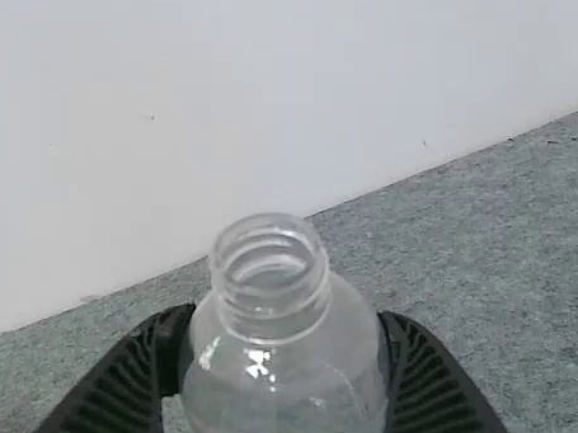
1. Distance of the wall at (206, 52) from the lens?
17.5 inches.
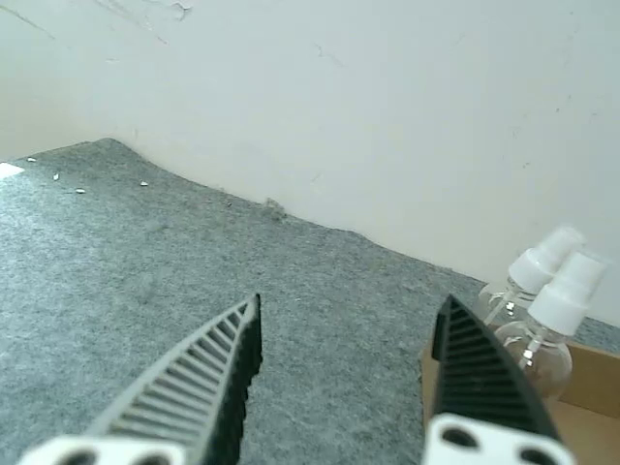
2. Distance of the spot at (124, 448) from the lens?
2.8 inches.
